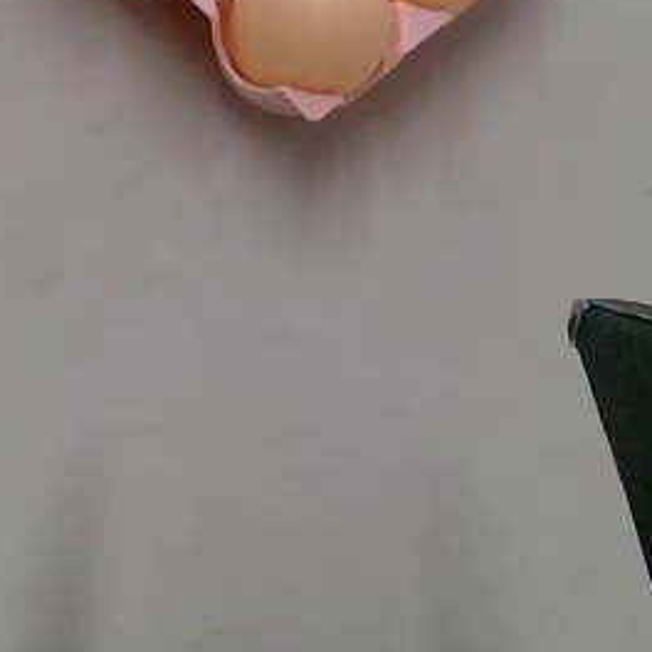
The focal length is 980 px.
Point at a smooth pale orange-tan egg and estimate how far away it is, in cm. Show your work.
Pixel: (312, 13)
Edges: (228, 19), (391, 19)
Apparent span = 391 - 228 = 163 px
Actual span ≈ 4.1 cm
Distance from the camera = focal length * actual span / apparent span = 980 * 4.1 / 163 = 24.7 cm
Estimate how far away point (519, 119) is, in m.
0.277
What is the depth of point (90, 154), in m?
0.238
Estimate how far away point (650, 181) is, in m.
0.273
